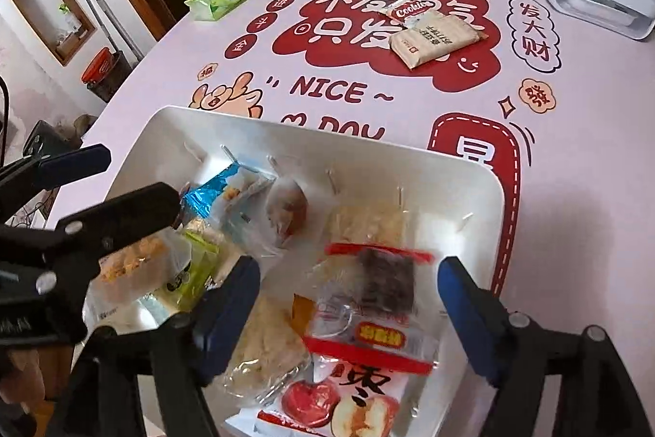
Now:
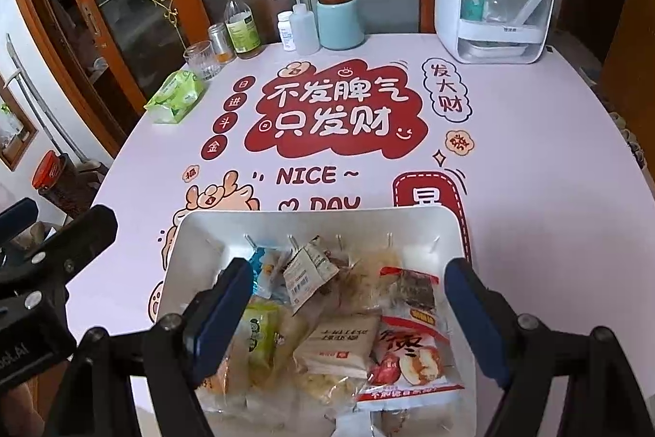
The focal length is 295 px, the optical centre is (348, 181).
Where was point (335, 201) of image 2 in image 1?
[352, 126]
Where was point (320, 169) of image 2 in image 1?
[346, 85]
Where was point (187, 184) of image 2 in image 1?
[199, 82]
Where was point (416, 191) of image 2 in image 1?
[463, 140]
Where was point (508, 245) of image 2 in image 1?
[565, 258]
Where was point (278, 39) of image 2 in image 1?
out of view
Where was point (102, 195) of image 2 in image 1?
[124, 88]
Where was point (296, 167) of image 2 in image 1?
[319, 78]
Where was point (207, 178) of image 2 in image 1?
[221, 77]
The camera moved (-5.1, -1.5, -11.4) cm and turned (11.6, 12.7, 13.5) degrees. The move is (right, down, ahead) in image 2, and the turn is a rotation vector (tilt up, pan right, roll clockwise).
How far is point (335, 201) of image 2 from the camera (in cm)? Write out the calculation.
Same point in image 1: (352, 126)
Lens distortion: small
Without the rotation = (352, 126) rotated by (-11.6, -12.7, -13.5) degrees = (280, 194)
Disparity in x = 280 - 335 = -55 px
Pixels from centre = 280 - 348 = -68 px
Depth = (focal length * move right - pixels from centre * move ahead) / disparity = (295 * (-5.1) - (-68) * (-11.4)) / (-55) = (-1504.5 - 775.2) / (-55) = -2279.7 / (-55) = 41.4 cm
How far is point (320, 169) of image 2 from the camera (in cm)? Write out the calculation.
Same point in image 1: (346, 85)
Lens distortion: small
Without the rotation = (346, 85) rotated by (-11.6, -12.7, -13.5) degrees = (266, 156)
Disparity in x = 266 - 320 = -54 px
Pixels from centre = 266 - 348 = -82 px
Depth = (focal length * move right - pixels from centre * move ahead) / disparity = (295 * (-5.1) - (-82) * (-11.4)) / (-54) = (-1504.5 - 934.8) / (-54) = -2439.3 / (-54) = 45.2 cm
